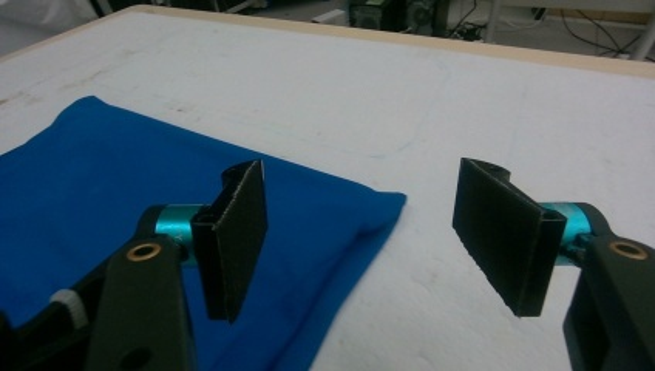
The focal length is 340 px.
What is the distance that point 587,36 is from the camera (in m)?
1.772

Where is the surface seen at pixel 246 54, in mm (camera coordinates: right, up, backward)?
(-101, 164, -421)

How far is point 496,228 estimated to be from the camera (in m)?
0.085

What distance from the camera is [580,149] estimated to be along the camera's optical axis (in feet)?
0.801

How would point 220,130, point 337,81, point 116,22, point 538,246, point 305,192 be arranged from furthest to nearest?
point 116,22 > point 337,81 > point 220,130 > point 305,192 > point 538,246

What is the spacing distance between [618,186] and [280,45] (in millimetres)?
376

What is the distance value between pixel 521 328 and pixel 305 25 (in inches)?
17.81

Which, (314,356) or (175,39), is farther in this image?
(175,39)

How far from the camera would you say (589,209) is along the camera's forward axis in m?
0.079

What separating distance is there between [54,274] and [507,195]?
10.05 inches

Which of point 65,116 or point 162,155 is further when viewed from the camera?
point 65,116

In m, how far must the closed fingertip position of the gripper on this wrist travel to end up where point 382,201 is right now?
0.106

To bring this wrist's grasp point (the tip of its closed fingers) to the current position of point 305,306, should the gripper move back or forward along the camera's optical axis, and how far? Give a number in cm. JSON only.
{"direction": "forward", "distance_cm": 6.2}

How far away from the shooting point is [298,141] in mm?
283

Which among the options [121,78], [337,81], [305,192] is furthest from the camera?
[121,78]

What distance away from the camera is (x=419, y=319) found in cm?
17.0

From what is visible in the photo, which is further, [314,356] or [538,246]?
[314,356]

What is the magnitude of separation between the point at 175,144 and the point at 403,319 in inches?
9.13

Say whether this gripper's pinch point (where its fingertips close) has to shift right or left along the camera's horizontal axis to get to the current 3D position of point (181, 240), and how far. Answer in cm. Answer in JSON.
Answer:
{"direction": "left", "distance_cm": 4.2}

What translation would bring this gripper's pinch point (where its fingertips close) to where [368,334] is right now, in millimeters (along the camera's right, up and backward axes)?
(12, -68, -55)

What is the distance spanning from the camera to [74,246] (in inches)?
8.80

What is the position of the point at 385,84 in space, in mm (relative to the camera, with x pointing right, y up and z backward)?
(59, 101, -336)

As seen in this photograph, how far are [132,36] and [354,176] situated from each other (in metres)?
0.479

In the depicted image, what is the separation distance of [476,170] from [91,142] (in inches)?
13.16

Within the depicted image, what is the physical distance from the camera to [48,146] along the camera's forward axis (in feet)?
1.007

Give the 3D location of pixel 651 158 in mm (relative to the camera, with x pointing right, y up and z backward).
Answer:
(224, 18, -231)

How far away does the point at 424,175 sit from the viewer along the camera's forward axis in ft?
0.791
